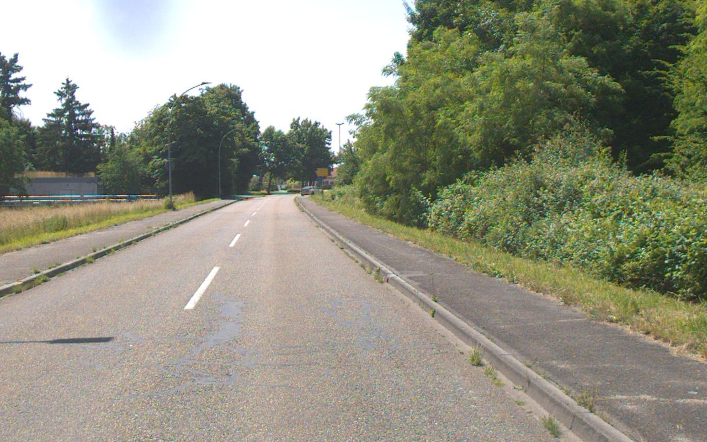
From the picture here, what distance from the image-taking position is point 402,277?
1448 cm

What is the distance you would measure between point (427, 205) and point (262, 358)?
26599 mm

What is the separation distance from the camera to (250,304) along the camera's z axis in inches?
451

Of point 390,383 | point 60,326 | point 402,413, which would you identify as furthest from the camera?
point 60,326

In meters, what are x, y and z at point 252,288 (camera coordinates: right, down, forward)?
(-1.54, 0.98, 13.55)

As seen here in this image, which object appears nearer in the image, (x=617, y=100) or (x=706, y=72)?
(x=706, y=72)

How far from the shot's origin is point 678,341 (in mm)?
8223

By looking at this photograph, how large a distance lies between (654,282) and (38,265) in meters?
11.2

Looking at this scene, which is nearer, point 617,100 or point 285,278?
point 285,278

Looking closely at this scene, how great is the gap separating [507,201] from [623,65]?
1629cm

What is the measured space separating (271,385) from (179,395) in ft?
2.44

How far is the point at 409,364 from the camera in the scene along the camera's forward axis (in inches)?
309

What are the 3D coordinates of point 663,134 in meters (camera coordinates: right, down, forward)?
(12.82, -3.43, 37.75)

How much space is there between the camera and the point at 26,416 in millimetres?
5983

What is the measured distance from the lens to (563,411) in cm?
634

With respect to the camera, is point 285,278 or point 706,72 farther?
point 706,72

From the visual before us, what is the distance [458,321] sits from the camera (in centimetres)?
983

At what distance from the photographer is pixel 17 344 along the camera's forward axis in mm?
8862

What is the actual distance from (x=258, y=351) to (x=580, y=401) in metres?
3.26

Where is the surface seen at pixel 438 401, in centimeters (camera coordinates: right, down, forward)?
(61, 124, 650)

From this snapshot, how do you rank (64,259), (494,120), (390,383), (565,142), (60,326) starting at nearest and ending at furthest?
(390,383) < (60,326) < (64,259) < (565,142) < (494,120)

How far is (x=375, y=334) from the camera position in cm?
942

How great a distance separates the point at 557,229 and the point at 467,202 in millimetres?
8723
